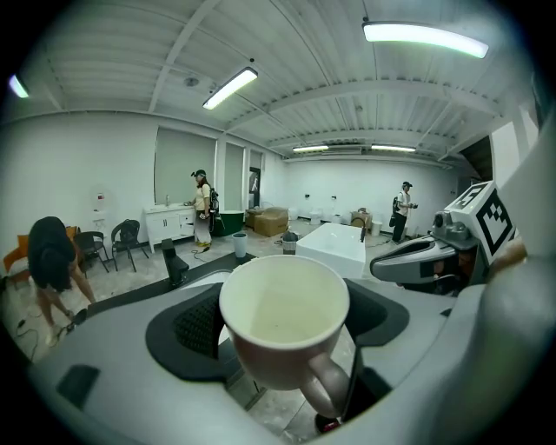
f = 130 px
Next, the distance between point (305, 176) and point (383, 214). Use metres.
Taking depth into account, point (305, 176) and point (383, 214) are 3.17 m apart.
Tell me the distance from the viewpoint to point (305, 176). Use metres.
The camera sees point (305, 176) at a depth of 5.06 m.
Estimate the camera's range to point (364, 241). Use metres.
The camera's distance to point (364, 241) comes out to 1.52 m.
the depth at point (369, 245), in metres?
The z-distance from the camera to point (369, 245) is 2.87 m.
